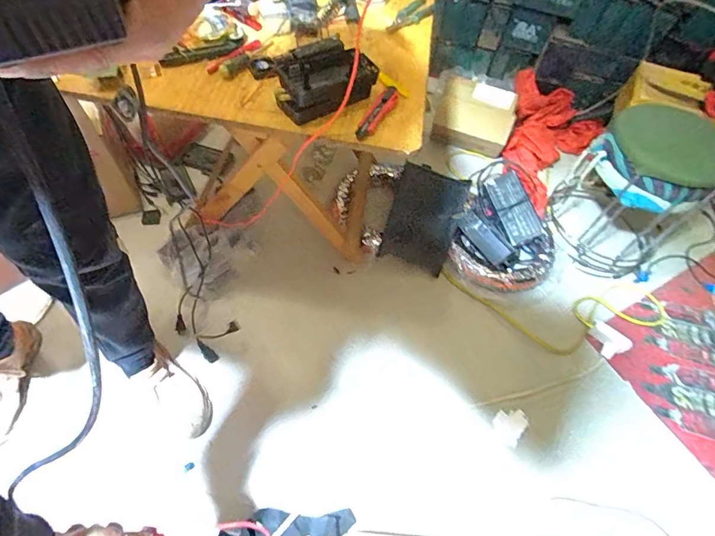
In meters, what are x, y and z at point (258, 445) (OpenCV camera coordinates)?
(-0.225, 0.404, 0.939)

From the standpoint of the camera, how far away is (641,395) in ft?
3.559

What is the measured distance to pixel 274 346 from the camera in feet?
3.583

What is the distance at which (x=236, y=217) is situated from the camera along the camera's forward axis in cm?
118.5

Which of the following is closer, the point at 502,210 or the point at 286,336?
the point at 286,336

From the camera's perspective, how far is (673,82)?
4.241 ft

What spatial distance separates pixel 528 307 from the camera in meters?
1.184

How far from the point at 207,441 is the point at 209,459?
40mm

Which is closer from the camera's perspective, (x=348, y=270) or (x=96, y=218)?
(x=96, y=218)

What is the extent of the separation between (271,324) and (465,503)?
0.629 metres

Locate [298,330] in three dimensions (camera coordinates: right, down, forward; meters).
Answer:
(-0.162, 0.171, 1.128)

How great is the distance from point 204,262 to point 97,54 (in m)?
0.860

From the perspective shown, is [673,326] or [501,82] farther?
[501,82]

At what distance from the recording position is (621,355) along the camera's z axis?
1130mm

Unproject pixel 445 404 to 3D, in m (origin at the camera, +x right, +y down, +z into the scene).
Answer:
(0.224, 0.347, 1.046)

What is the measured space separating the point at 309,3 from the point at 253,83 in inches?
11.38

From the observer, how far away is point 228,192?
100.2cm

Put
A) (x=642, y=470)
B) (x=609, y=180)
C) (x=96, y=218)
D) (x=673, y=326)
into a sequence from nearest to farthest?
(x=96, y=218), (x=642, y=470), (x=609, y=180), (x=673, y=326)

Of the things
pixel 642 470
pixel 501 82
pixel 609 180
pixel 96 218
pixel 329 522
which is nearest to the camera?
pixel 96 218

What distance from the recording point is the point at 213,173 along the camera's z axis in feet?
4.436

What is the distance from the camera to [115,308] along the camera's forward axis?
2.497 ft

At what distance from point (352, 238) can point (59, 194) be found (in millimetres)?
759

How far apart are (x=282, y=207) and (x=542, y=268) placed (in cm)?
77.6
